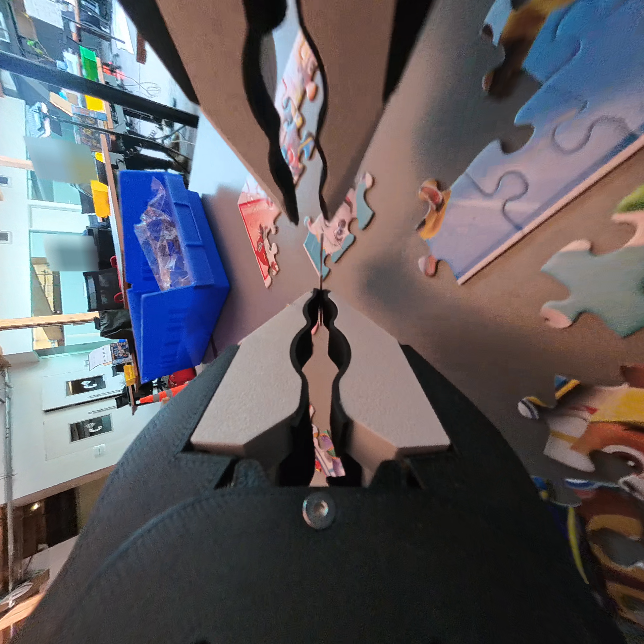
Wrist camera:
shallower of point (432, 56) and point (557, 213): point (557, 213)
point (507, 432) or point (198, 18) farther away: point (507, 432)
distance to point (595, 98) minus distance to point (432, 447): 0.9 inches
point (253, 416) distance to camera: 2.8 inches
